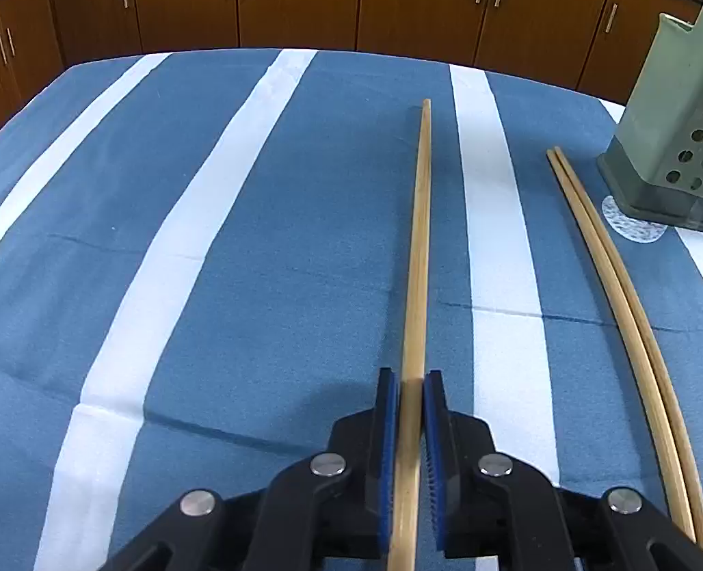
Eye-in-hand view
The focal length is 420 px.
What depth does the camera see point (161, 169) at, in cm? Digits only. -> 19.5
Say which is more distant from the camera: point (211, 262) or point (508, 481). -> point (211, 262)
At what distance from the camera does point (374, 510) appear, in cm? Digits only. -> 6.6
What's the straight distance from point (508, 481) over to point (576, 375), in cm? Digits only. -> 8.2
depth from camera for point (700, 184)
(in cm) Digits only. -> 16.4
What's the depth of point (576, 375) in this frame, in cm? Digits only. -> 13.1
